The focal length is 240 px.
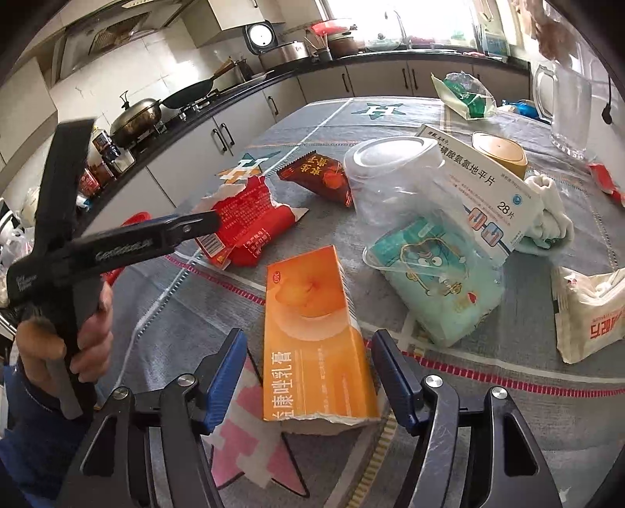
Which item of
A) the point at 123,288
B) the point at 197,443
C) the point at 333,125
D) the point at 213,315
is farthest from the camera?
the point at 333,125

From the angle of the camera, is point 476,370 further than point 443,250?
No

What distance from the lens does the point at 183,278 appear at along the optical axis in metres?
0.209

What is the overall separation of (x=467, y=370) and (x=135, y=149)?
131.8 centimetres

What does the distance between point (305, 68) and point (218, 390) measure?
1.710 m

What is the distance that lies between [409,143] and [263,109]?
1315 mm

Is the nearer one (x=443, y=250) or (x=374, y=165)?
(x=374, y=165)

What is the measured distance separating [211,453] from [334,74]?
5.404ft

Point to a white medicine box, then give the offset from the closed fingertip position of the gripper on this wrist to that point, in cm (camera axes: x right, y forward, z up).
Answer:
(492, 180), offset (11.0, -2.4, 9.0)

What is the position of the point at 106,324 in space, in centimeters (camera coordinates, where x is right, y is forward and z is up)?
(-16.1, 13.7, -4.3)

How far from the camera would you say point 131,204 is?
0.685 m

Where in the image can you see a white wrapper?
[590,309]

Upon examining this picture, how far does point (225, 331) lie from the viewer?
0.160 metres

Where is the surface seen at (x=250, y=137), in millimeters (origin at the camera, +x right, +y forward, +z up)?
(-300, 1088, 691)

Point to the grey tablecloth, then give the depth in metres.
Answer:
(488, 375), 0.092 metres

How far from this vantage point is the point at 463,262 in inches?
4.80

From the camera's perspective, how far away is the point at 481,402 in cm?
6.1

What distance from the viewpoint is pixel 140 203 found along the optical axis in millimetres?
719

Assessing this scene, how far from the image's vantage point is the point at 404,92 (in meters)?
0.991

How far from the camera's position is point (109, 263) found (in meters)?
0.097

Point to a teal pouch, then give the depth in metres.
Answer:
(434, 274), 0.122 metres

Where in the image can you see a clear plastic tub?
(395, 176)
